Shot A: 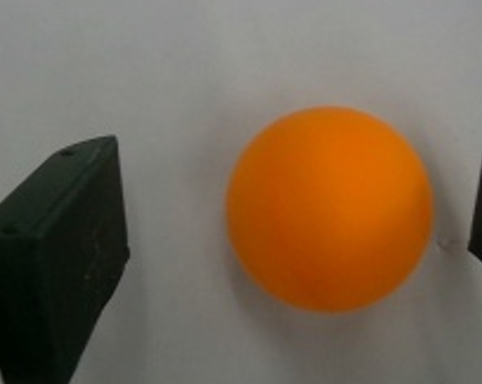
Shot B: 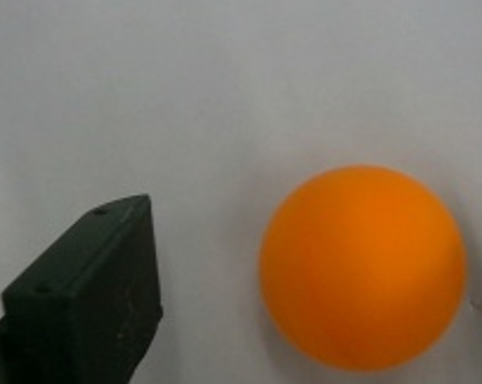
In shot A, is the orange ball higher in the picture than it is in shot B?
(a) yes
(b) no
(a) yes
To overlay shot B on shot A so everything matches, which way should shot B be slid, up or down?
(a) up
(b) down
(a) up
